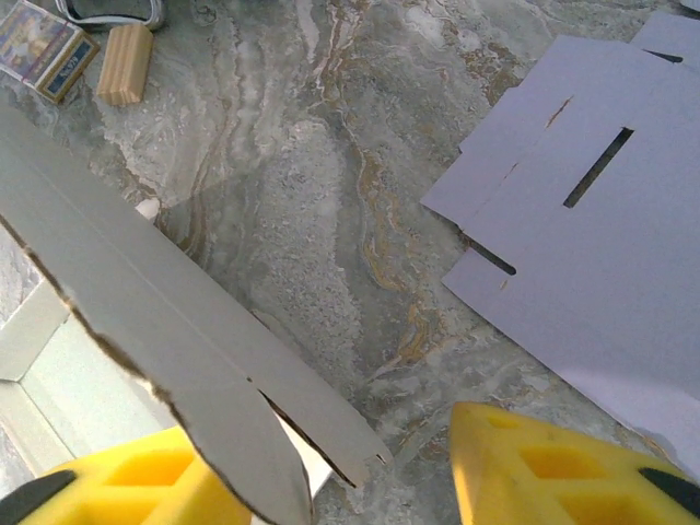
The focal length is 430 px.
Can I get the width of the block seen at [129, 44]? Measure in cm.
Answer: around 3.1 centimetres
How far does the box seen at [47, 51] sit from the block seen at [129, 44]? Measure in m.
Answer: around 0.073 metres
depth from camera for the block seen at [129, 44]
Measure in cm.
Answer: around 31.5 centimetres
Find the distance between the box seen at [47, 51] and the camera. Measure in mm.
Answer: around 330 millimetres
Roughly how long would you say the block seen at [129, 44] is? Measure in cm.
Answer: around 6.2 centimetres
